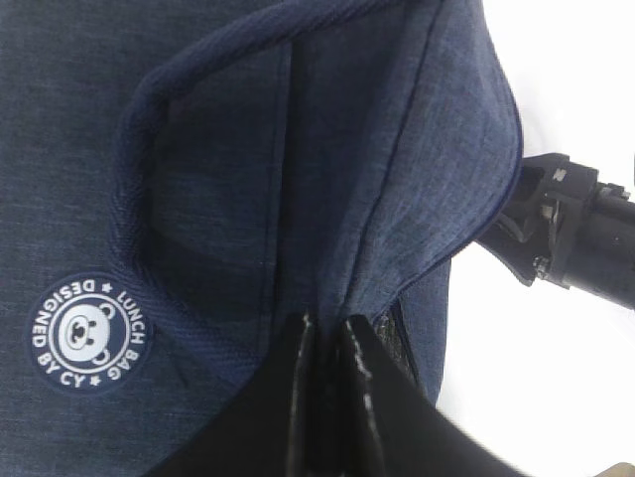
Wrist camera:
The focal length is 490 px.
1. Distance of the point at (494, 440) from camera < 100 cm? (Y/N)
Y.
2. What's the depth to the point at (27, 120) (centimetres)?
13.7
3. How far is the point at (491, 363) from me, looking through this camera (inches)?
17.3
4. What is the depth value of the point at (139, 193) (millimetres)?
137
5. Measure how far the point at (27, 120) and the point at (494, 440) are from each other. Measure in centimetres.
44.2
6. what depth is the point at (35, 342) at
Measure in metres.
0.134
